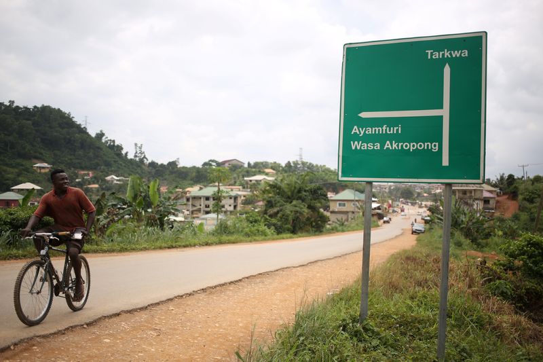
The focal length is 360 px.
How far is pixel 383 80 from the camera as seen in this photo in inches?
151

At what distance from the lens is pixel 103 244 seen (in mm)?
10977

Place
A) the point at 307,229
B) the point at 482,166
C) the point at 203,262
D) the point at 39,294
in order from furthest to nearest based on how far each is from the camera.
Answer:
the point at 307,229
the point at 203,262
the point at 39,294
the point at 482,166

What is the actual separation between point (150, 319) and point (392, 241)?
21.1 meters

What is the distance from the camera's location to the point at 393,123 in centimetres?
372

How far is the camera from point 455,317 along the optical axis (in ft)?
16.2

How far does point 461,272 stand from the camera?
7.46 m

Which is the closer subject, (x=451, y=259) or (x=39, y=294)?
(x=39, y=294)

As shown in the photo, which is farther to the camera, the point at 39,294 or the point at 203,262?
the point at 203,262

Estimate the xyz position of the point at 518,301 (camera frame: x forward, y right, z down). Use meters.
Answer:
(7.12, 4.91, 2.39)

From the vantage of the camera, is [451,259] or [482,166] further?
[451,259]

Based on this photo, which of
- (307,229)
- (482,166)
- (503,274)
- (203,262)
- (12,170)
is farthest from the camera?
(307,229)

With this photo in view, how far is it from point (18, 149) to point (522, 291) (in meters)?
24.0

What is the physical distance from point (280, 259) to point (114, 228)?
611cm

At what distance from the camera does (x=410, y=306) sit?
5422mm

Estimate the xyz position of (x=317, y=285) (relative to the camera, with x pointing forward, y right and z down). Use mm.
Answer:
(7758, 994, 2267)

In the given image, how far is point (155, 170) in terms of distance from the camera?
221ft

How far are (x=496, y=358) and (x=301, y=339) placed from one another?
205cm

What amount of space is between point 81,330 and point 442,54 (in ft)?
16.7

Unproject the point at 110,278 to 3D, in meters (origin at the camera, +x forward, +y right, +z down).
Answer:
(7.05, -3.18, 1.91)

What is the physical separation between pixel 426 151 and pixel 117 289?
5.44m

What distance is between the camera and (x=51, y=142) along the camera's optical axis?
26.0 m

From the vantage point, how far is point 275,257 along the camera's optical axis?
11.5 meters
